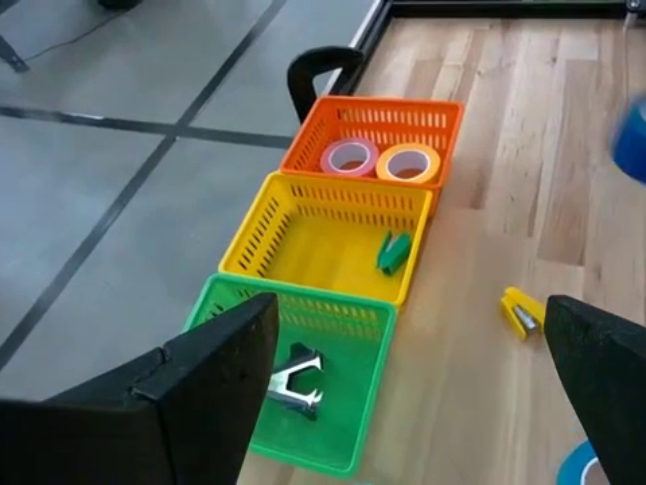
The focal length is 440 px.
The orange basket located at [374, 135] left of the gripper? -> Yes
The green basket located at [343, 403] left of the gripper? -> Yes
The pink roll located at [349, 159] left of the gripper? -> Yes
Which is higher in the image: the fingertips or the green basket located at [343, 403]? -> The fingertips
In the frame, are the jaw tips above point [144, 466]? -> Yes
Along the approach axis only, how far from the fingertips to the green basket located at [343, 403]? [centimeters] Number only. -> 16.8
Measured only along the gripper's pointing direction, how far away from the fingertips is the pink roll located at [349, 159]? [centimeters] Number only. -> 36.1
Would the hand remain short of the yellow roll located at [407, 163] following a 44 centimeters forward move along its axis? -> No
